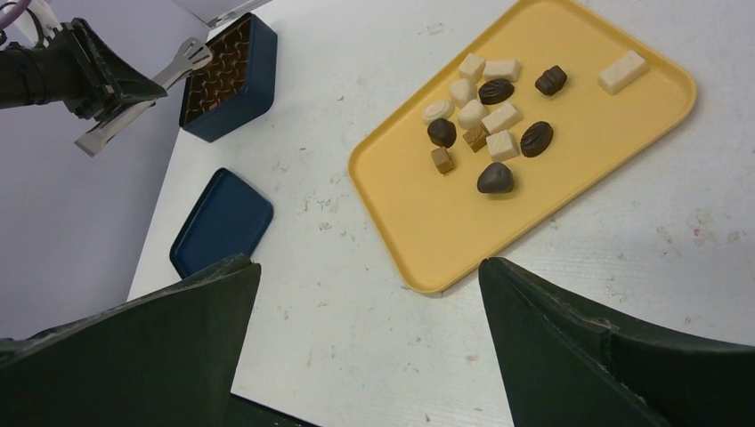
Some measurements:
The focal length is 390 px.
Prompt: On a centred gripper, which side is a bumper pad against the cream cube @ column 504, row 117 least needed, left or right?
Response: Left

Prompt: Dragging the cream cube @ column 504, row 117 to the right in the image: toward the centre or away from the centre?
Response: Away from the centre

